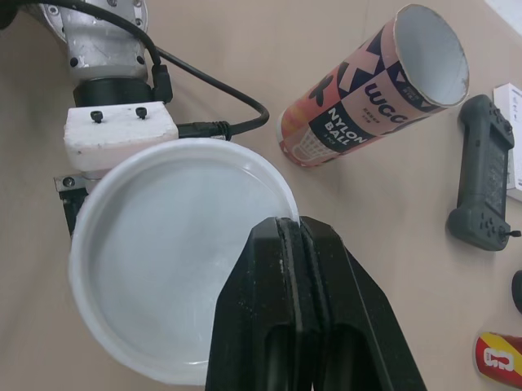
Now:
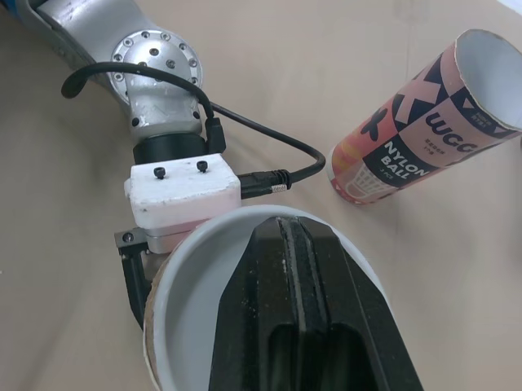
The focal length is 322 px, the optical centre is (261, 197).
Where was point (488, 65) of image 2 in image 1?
[424, 41]
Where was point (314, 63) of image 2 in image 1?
[271, 21]
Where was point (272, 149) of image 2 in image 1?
[223, 108]
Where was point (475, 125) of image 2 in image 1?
[405, 98]
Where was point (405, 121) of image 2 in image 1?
[347, 89]
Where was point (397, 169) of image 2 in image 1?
[339, 135]
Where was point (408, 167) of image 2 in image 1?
[348, 134]
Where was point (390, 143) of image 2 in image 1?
[333, 110]
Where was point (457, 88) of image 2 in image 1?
[392, 61]
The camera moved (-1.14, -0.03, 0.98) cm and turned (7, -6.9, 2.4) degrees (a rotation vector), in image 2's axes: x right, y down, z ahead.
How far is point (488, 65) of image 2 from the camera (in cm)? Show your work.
Match in image 1: (424, 41)
Lens distortion: small
Without the rotation = (424, 41) rotated by (-7, 6.9, -2.4) degrees = (459, 71)
Disparity in x = 459 - 488 = -29 px
Pixels from centre = 459 - 261 = 198 px
Depth = (focal length · move right - pixels from centre · move ahead) / disparity = (322 · (-1.14) - 198 · 0.98) / (-29) = (-367.08 - 194.04) / (-29) = -561.12 / (-29) = 19.3 cm
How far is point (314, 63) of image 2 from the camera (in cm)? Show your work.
Match in image 1: (271, 21)
Lens distortion: small
Without the rotation = (271, 21) rotated by (-7, 6.9, -2.4) degrees = (302, 67)
Disparity in x = 302 - 314 = -12 px
Pixels from centre = 302 - 261 = 41 px
Depth = (focal length · move right - pixels from centre · move ahead) / disparity = (322 · (-1.14) - 41 · 0.98) / (-12) = (-367.08 - 40.18) / (-12) = -407.26 / (-12) = 33.9 cm
